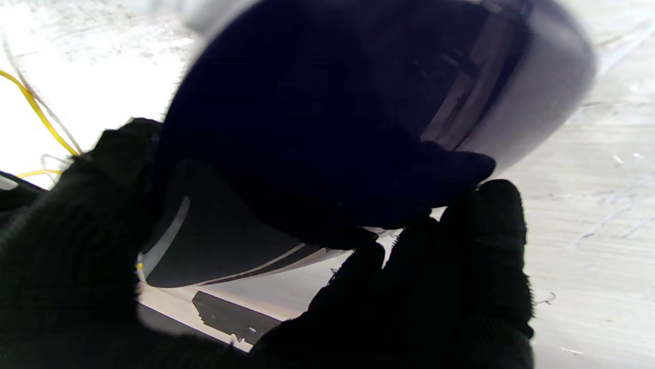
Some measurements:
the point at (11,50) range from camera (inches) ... 7
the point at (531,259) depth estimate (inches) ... 7
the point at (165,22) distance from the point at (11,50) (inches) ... 5
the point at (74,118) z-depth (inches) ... 8
